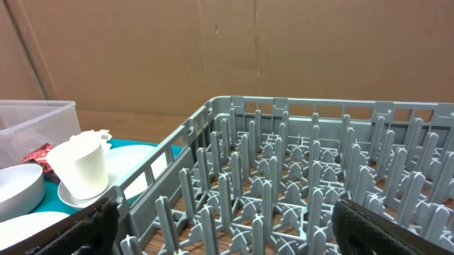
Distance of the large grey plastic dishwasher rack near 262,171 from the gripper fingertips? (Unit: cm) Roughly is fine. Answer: 32
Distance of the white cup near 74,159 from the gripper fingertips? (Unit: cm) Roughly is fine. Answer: 33
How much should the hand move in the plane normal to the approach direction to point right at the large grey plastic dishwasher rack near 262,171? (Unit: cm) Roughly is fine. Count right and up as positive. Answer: 6, -17
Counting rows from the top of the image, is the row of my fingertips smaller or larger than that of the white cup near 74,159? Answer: larger
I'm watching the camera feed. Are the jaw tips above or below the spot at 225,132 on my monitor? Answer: below
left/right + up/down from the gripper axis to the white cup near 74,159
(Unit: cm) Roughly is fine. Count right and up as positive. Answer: -22, -11
